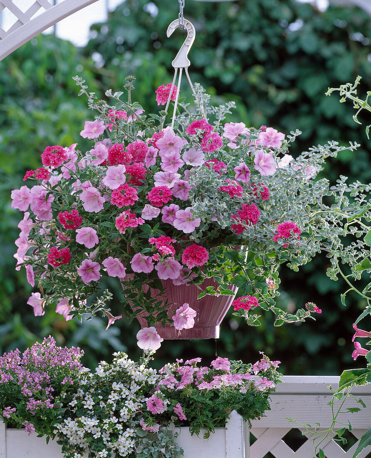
Prompt: distance camera the glossy pink planter at <201, 306>
(in meters) Digits only.
Response: 1.58

Prompt: The pale pink flower at <270, 138> to the glossy pink planter at <201, 306>, how far, in meters? Digits only.
Response: 0.39

Prompt: Say whether the pale pink flower at <270, 138> is located less than 0.6 m from the camera that shot this.
Response: No.

Prompt: How long would a straight line from the spot at pixel <197, 184> to the spot at pixel <68, 367> be, in meters? Digits only.
Response: 0.49

Prompt: what is distance of the spot at pixel <300, 210> to the camera
(in meters) Digits only.
Response: 1.56

